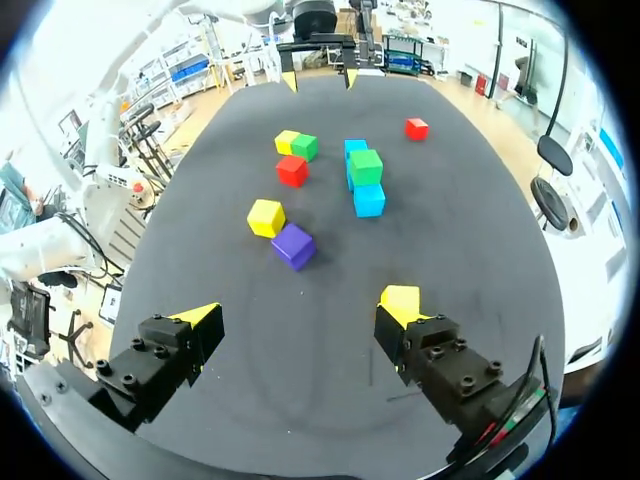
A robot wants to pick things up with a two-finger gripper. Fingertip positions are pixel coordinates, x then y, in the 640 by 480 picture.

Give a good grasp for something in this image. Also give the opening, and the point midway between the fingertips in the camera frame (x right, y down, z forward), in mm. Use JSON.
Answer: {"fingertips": [[274, 172], [311, 182]], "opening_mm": 59, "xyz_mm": [-19, -76, 282]}

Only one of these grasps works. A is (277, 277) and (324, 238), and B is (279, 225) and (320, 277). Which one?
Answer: A

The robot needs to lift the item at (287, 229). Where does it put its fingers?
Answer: [[269, 271], [319, 232]]

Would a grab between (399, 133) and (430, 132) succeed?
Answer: Yes

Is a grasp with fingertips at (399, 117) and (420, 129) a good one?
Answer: No

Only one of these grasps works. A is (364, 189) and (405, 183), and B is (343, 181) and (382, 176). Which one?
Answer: B

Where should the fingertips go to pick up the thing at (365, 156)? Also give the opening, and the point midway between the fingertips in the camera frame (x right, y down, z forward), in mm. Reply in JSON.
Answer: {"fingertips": [[343, 187], [387, 182]], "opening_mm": 53, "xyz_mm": [68, -54, 229]}

